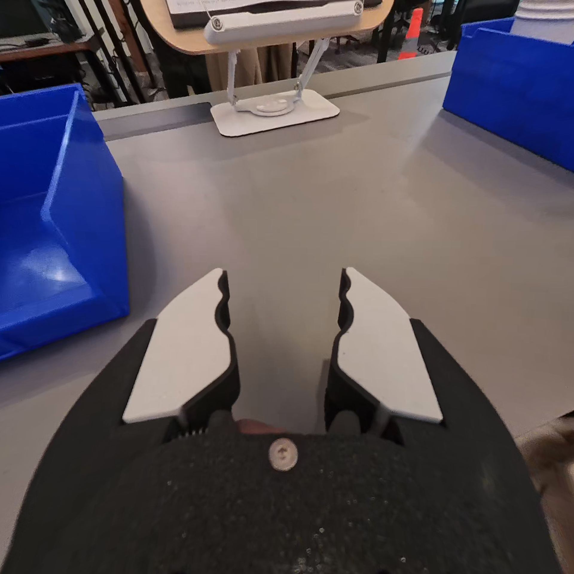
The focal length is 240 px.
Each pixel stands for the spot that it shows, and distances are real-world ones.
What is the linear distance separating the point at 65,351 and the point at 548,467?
1.320 feet

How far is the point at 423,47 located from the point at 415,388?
16.357 feet

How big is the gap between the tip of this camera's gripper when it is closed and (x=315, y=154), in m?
0.291

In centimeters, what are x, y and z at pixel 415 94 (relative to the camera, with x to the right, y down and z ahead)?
(25.9, -39.0, 48.6)

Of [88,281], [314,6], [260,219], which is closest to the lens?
[88,281]

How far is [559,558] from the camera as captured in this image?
0.157 m

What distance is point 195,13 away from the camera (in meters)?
0.288

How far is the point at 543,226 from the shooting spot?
0.799 feet

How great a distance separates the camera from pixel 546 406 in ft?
0.492

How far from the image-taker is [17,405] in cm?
16.8

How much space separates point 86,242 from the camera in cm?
16.5

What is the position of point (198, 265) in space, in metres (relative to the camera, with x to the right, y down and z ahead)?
(-0.088, -0.021, 0.238)

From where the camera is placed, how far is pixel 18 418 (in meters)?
0.163

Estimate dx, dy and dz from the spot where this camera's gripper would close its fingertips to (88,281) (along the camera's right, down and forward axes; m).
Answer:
(-0.126, 0.006, 0.011)

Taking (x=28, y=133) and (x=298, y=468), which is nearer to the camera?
(x=298, y=468)

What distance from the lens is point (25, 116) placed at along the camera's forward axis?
26.8cm

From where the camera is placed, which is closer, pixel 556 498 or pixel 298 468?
pixel 298 468

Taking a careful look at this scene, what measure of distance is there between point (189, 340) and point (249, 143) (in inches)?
15.99

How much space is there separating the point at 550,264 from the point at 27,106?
55.0 centimetres

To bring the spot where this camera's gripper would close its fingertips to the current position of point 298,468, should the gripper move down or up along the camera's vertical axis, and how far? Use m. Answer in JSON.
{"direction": "down", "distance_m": 0.045}

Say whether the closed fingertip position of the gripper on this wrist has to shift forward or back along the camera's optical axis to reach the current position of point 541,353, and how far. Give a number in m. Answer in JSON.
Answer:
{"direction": "forward", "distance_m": 0.026}

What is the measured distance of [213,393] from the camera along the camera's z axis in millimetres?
66

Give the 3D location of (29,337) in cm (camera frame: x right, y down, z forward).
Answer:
(-17.4, 3.4, 16.3)

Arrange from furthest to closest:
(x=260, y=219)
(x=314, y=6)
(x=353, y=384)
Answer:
(x=314, y=6) > (x=260, y=219) > (x=353, y=384)

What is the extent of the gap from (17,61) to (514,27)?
258.8 centimetres

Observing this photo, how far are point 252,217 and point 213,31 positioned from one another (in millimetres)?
231

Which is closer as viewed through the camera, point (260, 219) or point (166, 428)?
point (166, 428)
